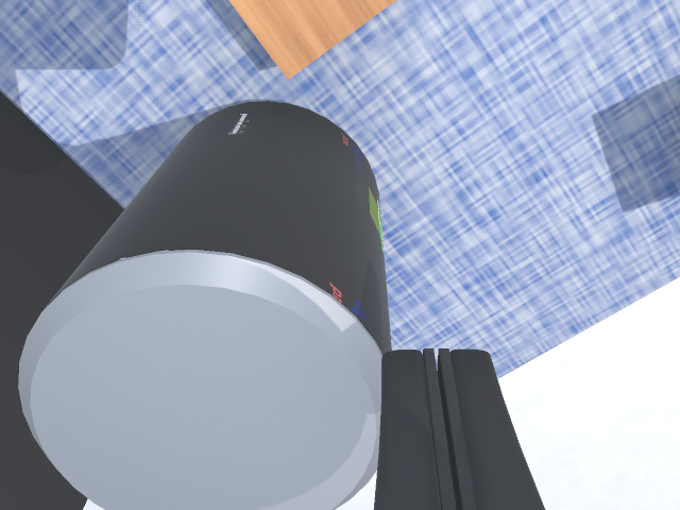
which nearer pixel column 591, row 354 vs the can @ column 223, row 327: can @ column 223, row 327
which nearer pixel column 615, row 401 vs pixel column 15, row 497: pixel column 15, row 497
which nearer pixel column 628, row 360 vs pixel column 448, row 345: pixel column 448, row 345
